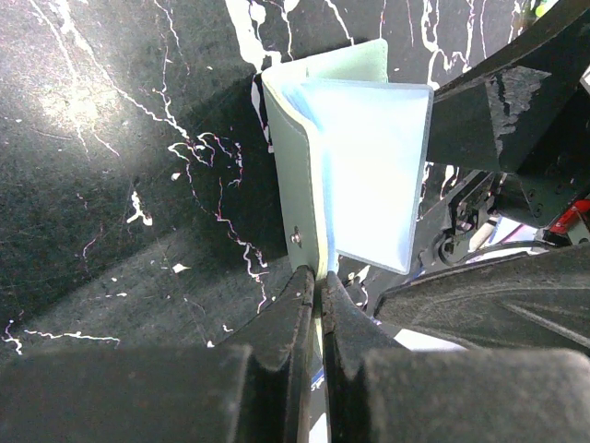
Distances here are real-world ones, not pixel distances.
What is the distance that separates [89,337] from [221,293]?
0.203ft

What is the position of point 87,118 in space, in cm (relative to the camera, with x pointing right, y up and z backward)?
(-6.8, 3.4, -13.5)

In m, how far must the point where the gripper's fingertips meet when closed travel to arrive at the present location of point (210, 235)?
0.06

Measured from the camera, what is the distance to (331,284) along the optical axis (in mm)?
118

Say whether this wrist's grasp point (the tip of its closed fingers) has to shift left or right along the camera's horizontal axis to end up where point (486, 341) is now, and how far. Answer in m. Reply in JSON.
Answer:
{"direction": "right", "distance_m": 0.053}

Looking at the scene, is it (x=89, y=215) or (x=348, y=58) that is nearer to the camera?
(x=89, y=215)

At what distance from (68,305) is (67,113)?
0.07 metres

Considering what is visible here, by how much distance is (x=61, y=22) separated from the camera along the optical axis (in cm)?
12.1

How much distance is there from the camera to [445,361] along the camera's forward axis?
0.03 metres

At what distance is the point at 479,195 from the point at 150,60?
353mm

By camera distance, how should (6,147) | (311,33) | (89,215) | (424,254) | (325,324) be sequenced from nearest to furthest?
(325,324) < (6,147) < (89,215) < (311,33) < (424,254)

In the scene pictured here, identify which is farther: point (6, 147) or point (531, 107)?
point (531, 107)

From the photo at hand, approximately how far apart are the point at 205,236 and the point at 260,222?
0.03 metres

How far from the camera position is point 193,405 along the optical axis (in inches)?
1.21

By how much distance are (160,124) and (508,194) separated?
374mm

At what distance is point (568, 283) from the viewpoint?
0.09 m

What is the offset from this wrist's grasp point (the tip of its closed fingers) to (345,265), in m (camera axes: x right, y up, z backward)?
(0.027, -0.011, -0.128)

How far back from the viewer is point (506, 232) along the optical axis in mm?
517

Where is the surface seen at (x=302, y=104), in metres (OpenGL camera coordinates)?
(0.003, 0.046, -0.158)

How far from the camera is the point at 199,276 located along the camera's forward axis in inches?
7.55

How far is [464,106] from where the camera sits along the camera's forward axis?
0.539 ft

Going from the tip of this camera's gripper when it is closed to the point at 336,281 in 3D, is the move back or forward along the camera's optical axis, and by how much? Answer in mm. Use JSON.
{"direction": "back", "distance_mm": 28}

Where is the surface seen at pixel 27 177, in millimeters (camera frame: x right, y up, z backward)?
(-83, 14, -130)

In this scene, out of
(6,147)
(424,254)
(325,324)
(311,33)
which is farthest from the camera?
(424,254)

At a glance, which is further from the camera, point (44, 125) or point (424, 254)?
point (424, 254)

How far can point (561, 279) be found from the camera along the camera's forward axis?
0.307 feet

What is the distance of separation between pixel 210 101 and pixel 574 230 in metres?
0.16
